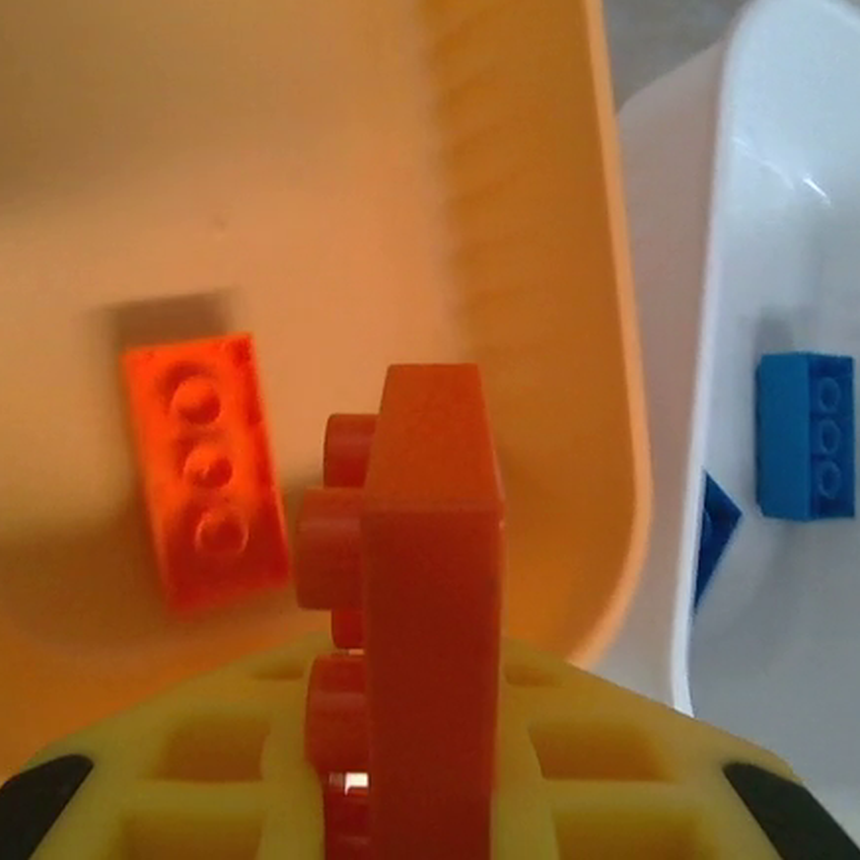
Operator: A laser rangefinder at the camera fires one pulse that strikes both the orange brick located at (430, 486) and the blue brick located at (807, 432). Does the reflection off the orange brick located at (430, 486) come back earlier?
Robot: Yes.
Operator: With two side-by-side cameras at this spot, which would have the smaller pixel offset between views: the blue brick located at (807, 432) or the orange brick located at (430, 486)?
Robot: The blue brick.
Operator: If the blue brick located at (807, 432) were pushed sideways until it fit snugly against the orange brick located at (430, 486), which way would it travel in the photo, right or left?
Robot: Left.
Operator: To give the blue brick located at (807, 432) more sideways clearance from the orange brick located at (430, 486), which way should the blue brick located at (807, 432) be slid in the image, left or right?
Robot: Right.
